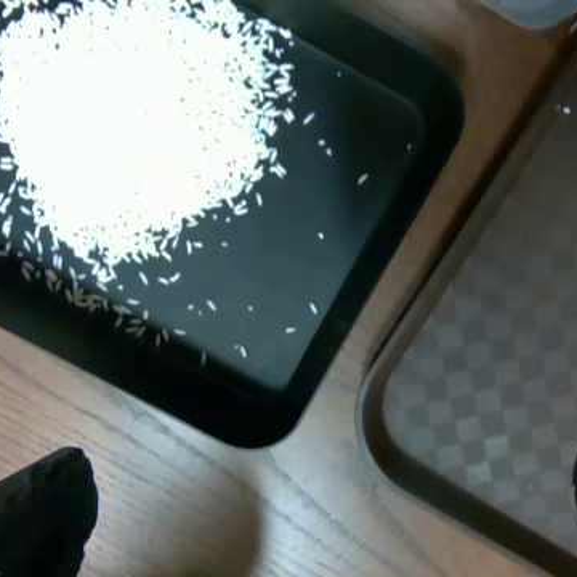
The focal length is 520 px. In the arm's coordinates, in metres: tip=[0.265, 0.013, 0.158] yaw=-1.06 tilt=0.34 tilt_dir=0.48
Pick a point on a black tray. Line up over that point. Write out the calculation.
Black tray: at (382, 96)
Where the gripper would land: (326, 319)
Offset right in the image: about 0.027 m
Offset up in the image: about 0.108 m
Image right, in the arm's axes = (cos(yaw), sin(yaw)) = (cos(-1.06), sin(-1.06)) = (0.489, -0.872)
Image up, in the arm's axes = (-sin(yaw), cos(yaw)) = (0.872, 0.489)
Move = offset right * image right + offset up * image up = 0.027 * (0.489, -0.872) + 0.108 * (0.872, 0.489) = (0.107, 0.029) m
Goal = tip + move = (0.265, 0.013) + (0.107, 0.029) = (0.372, 0.042) m
Distance to move = sqrt(0.107^2 + 0.029^2) = 0.111 m
Lined up to begin with (within 0.02 m)? 0.111 >= 0.02, so no
